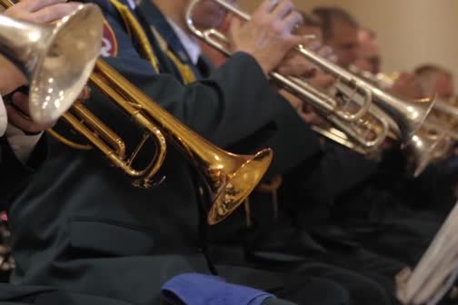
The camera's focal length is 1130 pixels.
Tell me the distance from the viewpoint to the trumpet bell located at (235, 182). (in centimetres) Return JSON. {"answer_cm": 144.6}
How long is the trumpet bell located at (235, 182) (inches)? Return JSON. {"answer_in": 4.7}
